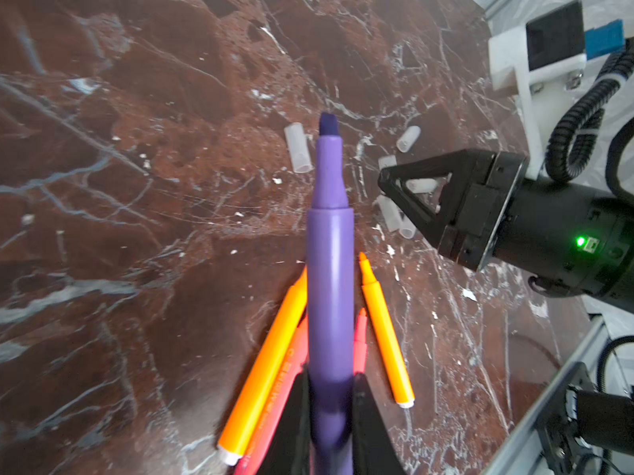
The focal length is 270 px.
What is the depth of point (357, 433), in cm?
6.7
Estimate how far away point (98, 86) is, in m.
0.158
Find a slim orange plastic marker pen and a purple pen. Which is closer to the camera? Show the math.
Slim orange plastic marker pen: at (371, 287), depth ≈ 22.6 cm
Purple pen: at (329, 216), depth ≈ 7.6 cm
Compare the depths: 7.6 < 22.6
Answer: purple pen
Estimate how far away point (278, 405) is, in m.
0.162
